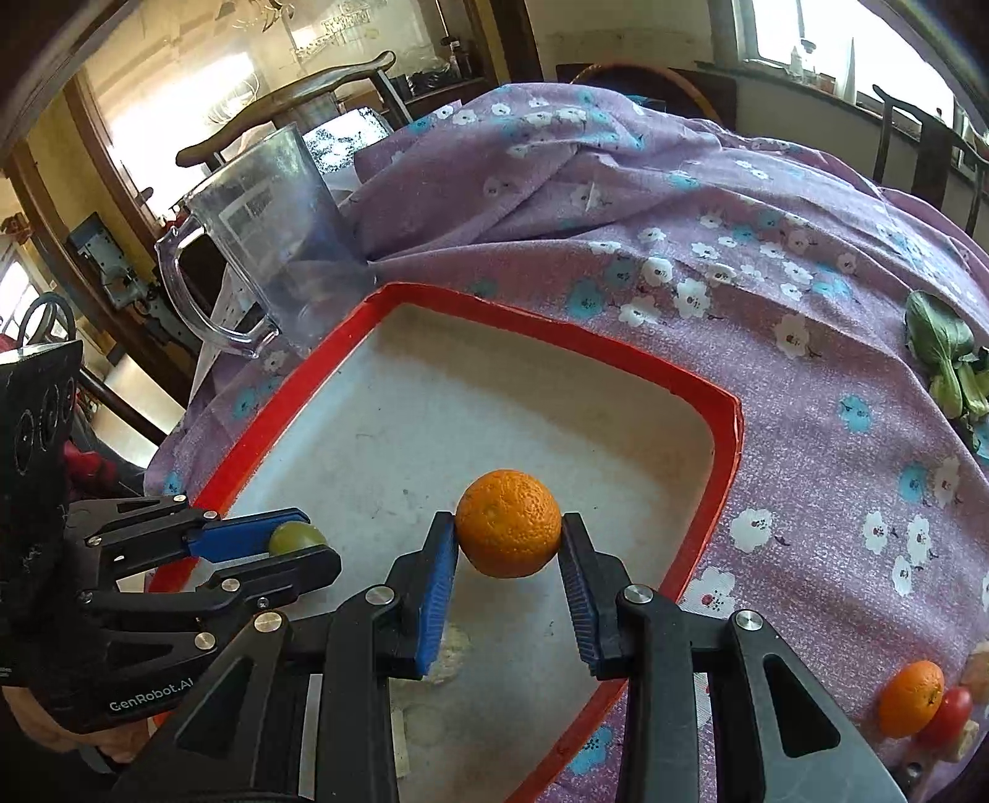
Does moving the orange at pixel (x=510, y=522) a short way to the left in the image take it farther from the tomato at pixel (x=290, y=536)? No
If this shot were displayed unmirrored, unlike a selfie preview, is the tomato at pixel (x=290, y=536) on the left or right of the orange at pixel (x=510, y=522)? Left
